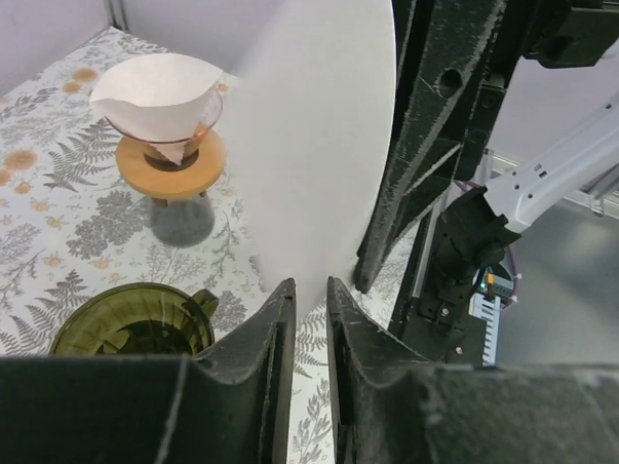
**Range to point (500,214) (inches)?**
Its depth is about 18.5 in.

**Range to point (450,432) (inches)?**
Its depth is about 1.2 in.

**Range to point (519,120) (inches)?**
Its depth is about 28.7 in.

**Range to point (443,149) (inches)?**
Its depth is about 6.8 in.

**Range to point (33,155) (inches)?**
Its depth is about 23.7 in.

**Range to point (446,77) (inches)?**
Its depth is about 5.5 in.

